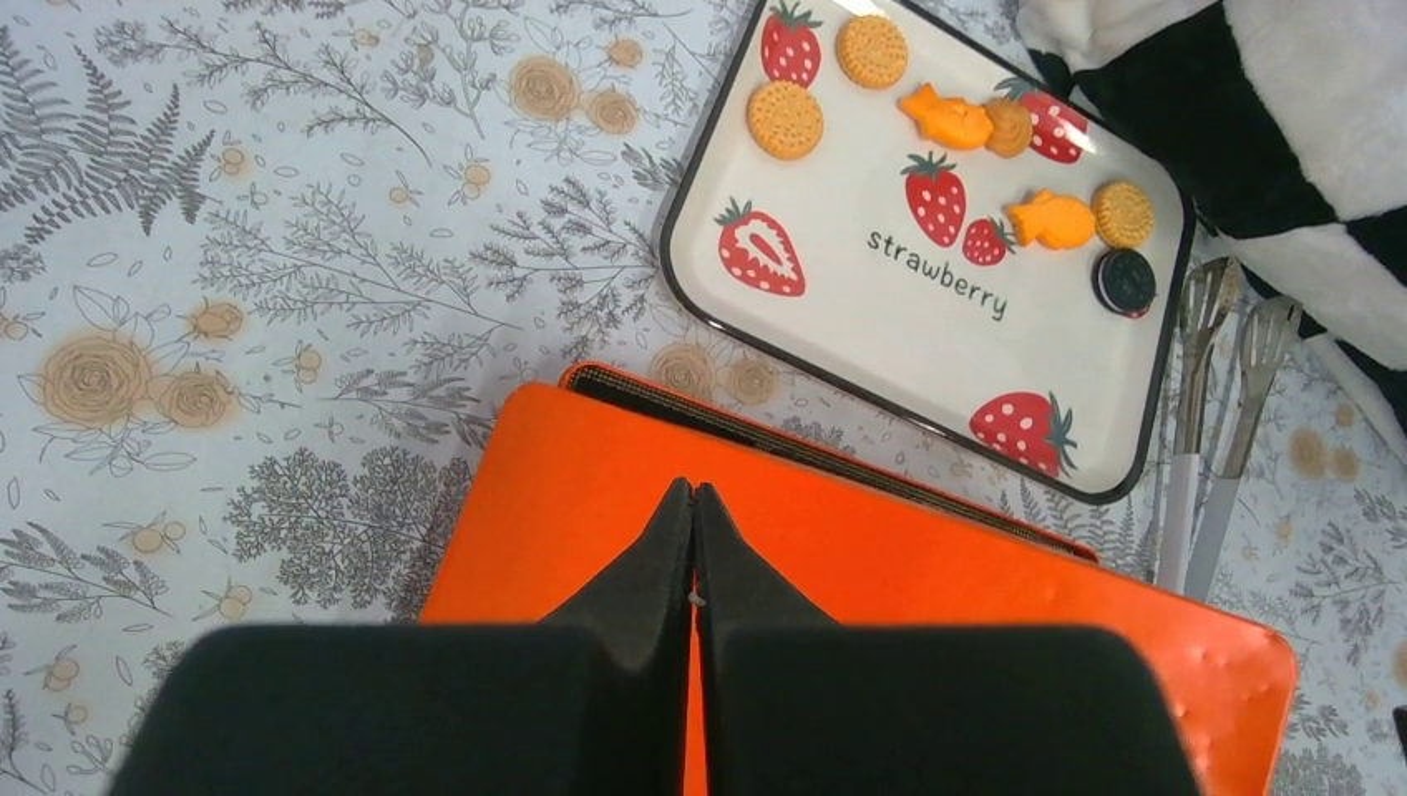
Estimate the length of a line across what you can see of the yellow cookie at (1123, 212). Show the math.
Physical span ≈ 4.9 cm
Opposite edges: (1117, 181), (1130, 247)
Span in pixels = √((1130 - 1117)² + (247 - 181)²) = 67 px
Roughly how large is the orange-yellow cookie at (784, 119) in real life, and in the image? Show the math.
Physical span ≈ 4.8 cm
Opposite edges: (767, 83), (802, 154)
Span in pixels = √((802 - 767)² + (154 - 83)²) = 79 px
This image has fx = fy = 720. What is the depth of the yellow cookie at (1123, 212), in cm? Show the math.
Depth = focal length × physical span / span in pixels = 720 × 4.9 / 67 = 52.7 cm
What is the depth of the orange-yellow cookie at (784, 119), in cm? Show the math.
Depth = focal length × physical span / span in pixels = 720 × 4.8 / 79 = 43.7 cm
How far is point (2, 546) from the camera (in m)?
0.307
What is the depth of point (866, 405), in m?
0.437
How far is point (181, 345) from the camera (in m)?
0.335
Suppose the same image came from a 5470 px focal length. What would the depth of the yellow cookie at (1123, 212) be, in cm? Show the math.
Depth = focal length × physical span / span in pixels = 5470 × 4.9 / 67 = 400.0 cm
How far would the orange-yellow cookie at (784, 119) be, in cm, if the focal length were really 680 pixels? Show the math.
Depth = focal length × physical span / span in pixels = 680 × 4.8 / 79 = 41.3 cm
